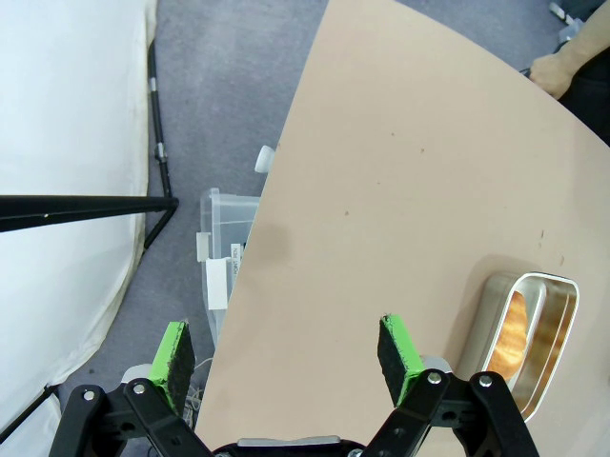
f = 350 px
distance from camera to point column 213, row 141? In centimeters, please. Just the number.

111.2

Given 78 cm, is point column 263, row 109 nearer the camera than that?

nope

Is the separation between point column 257, row 47 and the camera under 190 cm?

yep

Distance from camera: which is greater, point column 402, row 265 or point column 115, row 358?

point column 115, row 358

Is distance camera to point column 591, row 227 smaller than 22 cm?

nope

